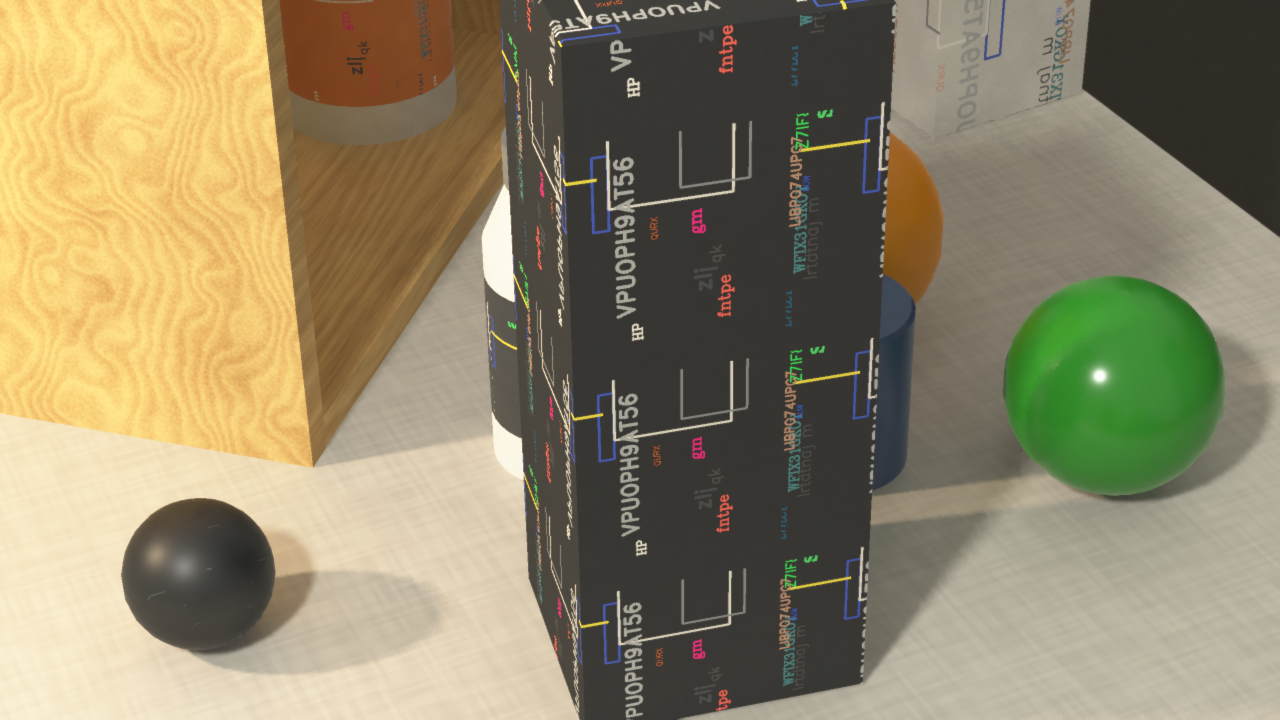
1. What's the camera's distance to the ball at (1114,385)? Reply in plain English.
Close to 66.9 centimetres.
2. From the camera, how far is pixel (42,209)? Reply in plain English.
70.0 centimetres.
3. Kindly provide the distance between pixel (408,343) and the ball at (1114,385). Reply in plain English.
Looks like 22.8 centimetres.
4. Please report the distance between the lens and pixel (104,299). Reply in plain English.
71.2 centimetres or so.
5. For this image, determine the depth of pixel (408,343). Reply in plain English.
That's 77.8 centimetres.
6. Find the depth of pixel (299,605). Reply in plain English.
About 67.4 centimetres from the camera.
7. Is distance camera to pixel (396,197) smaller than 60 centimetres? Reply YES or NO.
NO
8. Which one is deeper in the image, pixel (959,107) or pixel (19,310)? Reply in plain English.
Looks like pixel (959,107).
